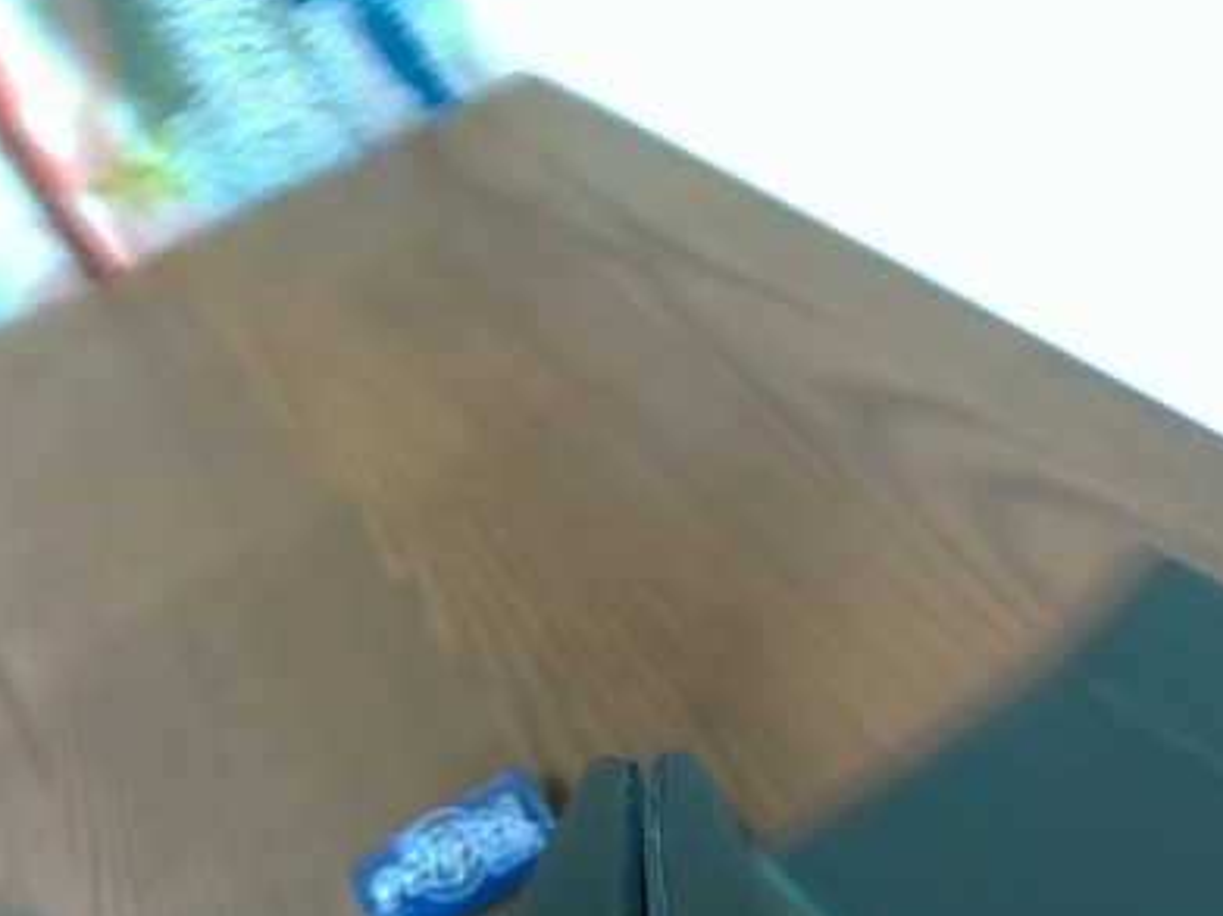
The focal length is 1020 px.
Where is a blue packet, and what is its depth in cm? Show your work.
Pixel: (455, 861)
Endpoints: (426, 814), (484, 911)
Apparent span = sqrt((484 - 426)**2 + (911 - 814)**2) = 113 px
Actual span ~ 4.2 cm
Depth = focal length * actual span / apparent span = 1020 * 4.2 / 113 = 37.9 cm
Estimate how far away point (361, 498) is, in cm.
56.1
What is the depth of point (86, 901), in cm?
42.3
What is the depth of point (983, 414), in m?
0.52
